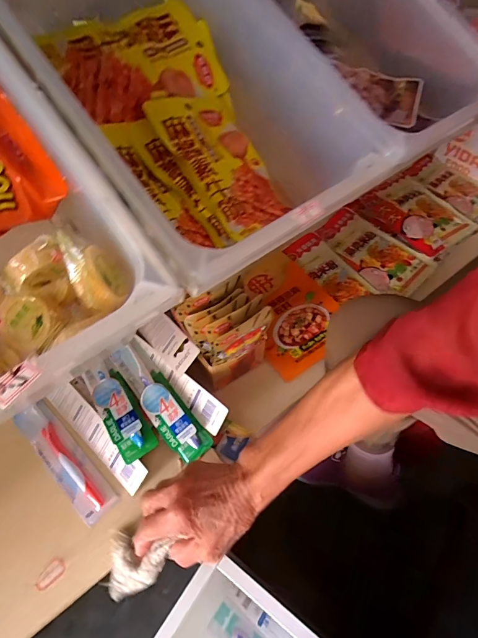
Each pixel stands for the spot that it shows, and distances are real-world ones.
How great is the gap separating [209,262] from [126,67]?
231 millimetres

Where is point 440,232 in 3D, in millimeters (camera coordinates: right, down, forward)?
(361, -155, 633)

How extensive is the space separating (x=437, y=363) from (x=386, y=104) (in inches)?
11.59

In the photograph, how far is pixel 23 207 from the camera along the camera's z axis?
0.959 ft

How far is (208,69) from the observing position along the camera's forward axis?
1.201ft

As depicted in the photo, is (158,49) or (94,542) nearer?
(158,49)

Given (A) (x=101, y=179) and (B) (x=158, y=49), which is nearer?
(A) (x=101, y=179)

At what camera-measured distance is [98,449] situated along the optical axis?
0.428 meters

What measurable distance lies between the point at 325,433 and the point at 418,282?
397 millimetres

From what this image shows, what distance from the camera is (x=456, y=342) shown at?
243mm

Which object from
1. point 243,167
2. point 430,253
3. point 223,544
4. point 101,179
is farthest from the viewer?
point 430,253

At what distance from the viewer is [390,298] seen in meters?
0.381

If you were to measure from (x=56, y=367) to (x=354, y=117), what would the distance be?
28.5cm

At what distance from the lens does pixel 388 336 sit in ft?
0.868

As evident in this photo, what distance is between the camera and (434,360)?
0.826ft

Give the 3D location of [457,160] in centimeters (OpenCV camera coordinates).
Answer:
(46.7, -33.8, 75.4)

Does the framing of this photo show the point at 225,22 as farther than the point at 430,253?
No

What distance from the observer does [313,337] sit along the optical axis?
52.0cm

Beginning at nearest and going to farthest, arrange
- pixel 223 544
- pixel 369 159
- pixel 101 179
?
1. pixel 101 179
2. pixel 369 159
3. pixel 223 544

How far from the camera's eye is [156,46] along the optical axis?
0.343m

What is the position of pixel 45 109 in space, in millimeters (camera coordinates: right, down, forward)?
(-136, -147, 248)

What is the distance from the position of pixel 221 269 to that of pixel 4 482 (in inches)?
15.19

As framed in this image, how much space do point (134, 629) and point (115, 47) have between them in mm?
785
